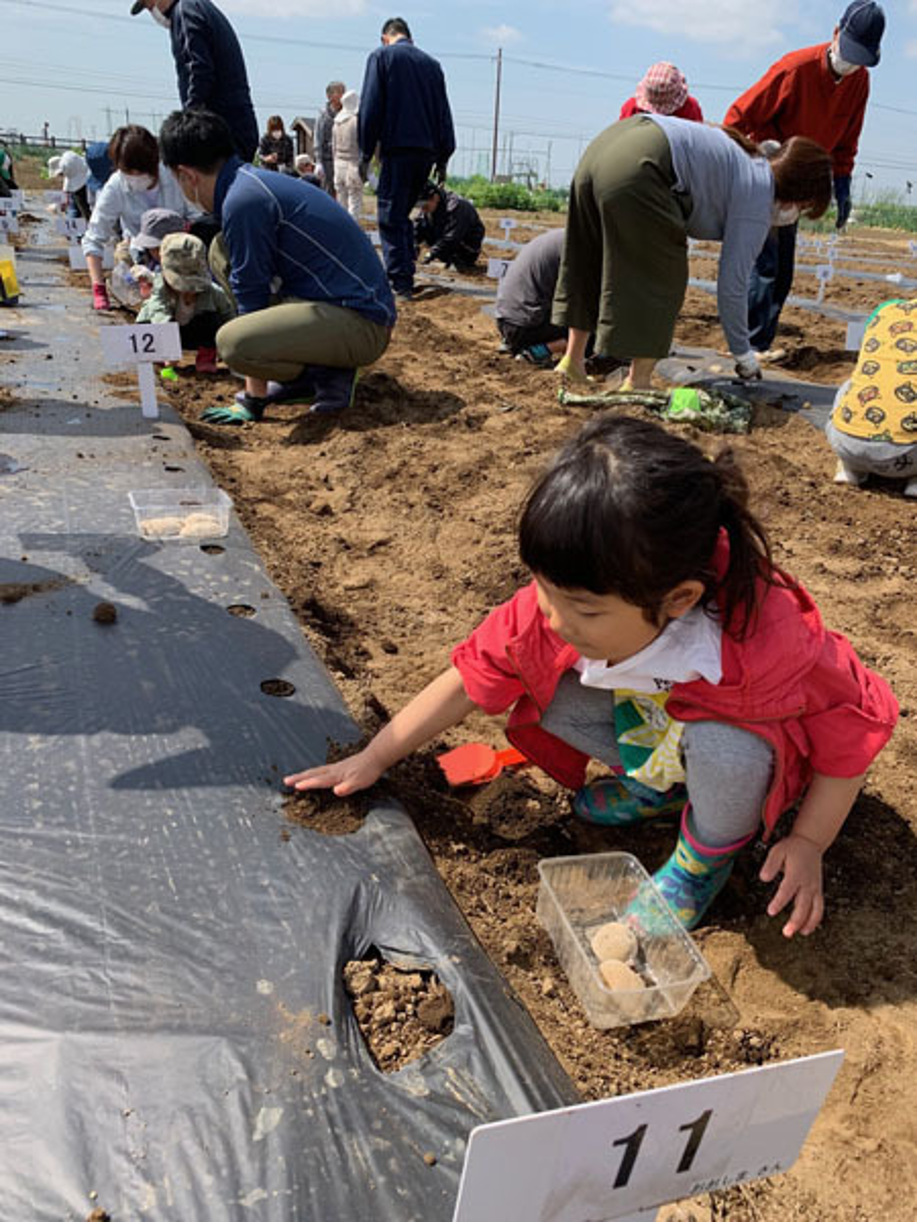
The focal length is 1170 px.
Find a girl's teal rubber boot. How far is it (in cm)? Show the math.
Position in the image: (695, 872)
Endpoints: (679, 919), (708, 846)
Apparent size = sqrt((708 - 679)^2 + (919 - 846)^2) = 79 px
Real size ≈ 7.5 cm
Distance = focal length * real size / apparent size = 1170 * 7.5 / 79 = 111.1 cm
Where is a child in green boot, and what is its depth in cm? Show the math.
Position in the image: (665, 667)
Endpoints: (524, 508), (830, 844)
Apparent size = sqrt((830 - 524)^2 + (844 - 508)^2) = 454 px
Real size ≈ 40.6 cm
Distance = focal length * real size / apparent size = 1170 * 40.6 / 454 = 104.6 cm
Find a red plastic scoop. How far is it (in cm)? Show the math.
Position in the image: (477, 762)
Endpoints: (441, 766), (524, 758)
Apparent size = sqrt((524 - 441)^2 + (766 - 758)^2) = 83 px
Real size ≈ 9.6 cm
Distance = focal length * real size / apparent size = 1170 * 9.6 / 83 = 135.3 cm
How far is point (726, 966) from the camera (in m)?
1.114
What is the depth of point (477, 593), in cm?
176.7
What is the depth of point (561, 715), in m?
1.192
